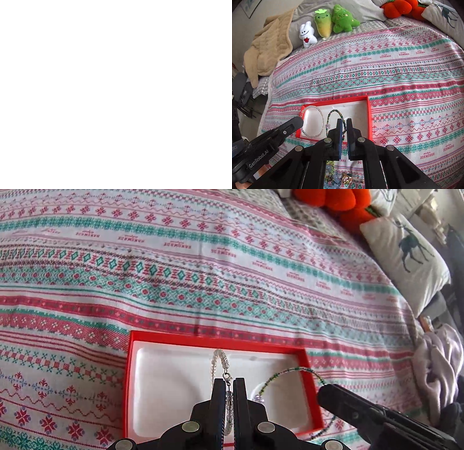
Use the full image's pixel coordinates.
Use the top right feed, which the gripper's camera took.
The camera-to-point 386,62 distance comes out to 284 mm.
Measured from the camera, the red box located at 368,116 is 165 mm away.
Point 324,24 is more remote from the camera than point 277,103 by 80 mm.
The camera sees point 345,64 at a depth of 325 mm.
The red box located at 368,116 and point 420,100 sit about 148 mm from each other.
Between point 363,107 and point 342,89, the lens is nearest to point 363,107.
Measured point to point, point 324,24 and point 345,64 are 385 mm apart.
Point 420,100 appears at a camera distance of 183 mm.
